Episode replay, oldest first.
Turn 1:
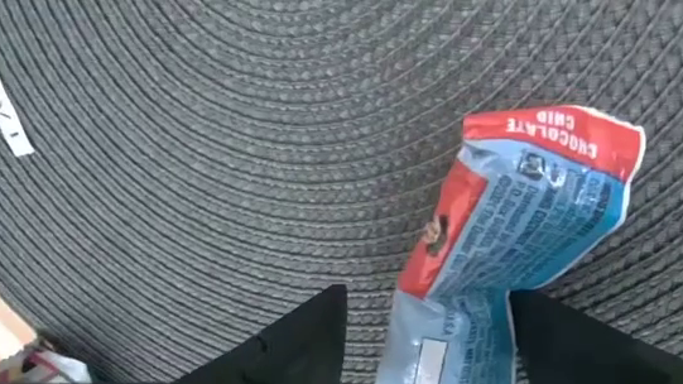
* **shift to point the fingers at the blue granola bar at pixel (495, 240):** 1cm right / 2cm up
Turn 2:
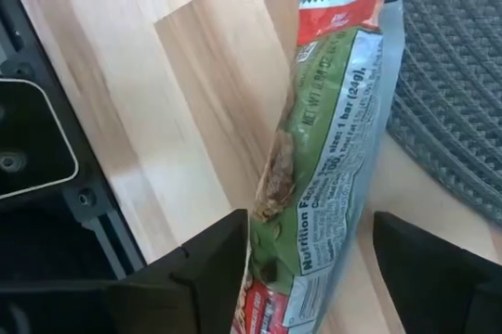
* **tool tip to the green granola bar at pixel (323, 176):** 3cm
